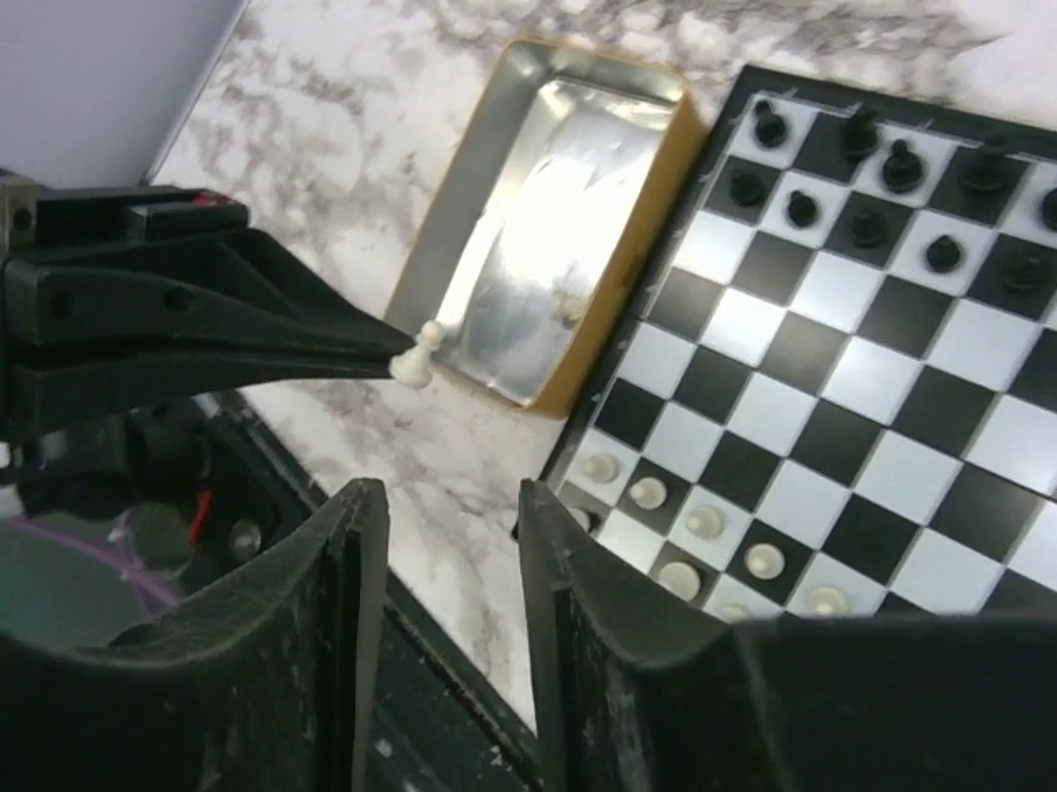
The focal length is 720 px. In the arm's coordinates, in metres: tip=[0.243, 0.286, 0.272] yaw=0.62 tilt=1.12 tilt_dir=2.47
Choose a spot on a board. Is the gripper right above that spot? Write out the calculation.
Board: pixel (882, 395)
Going straight down, the gripper lands at: (706, 511)
Offset right in the picture ≈ 0.080 m
Offset up in the picture ≈ 0.051 m
Picture right, in the arm's axes = (cos(yaw), sin(yaw)) = (cos(0.62), sin(0.62)) = (0.814, 0.581)
Picture up, in the arm's axes = (-sin(yaw), cos(yaw)) = (-0.581, 0.814)
Move = offset right × picture right + offset up × picture up = 0.080 × (0.814, 0.581) + 0.051 × (-0.581, 0.814) = (0.035, 0.088) m
New position = tip + move = (0.243, 0.286) + (0.035, 0.088) = (0.278, 0.374) m
Distance to move = √(0.035² + 0.088²) = 0.095 m
Lined up (within 0.02 m)? 0.095 ≥ 0.02, so no
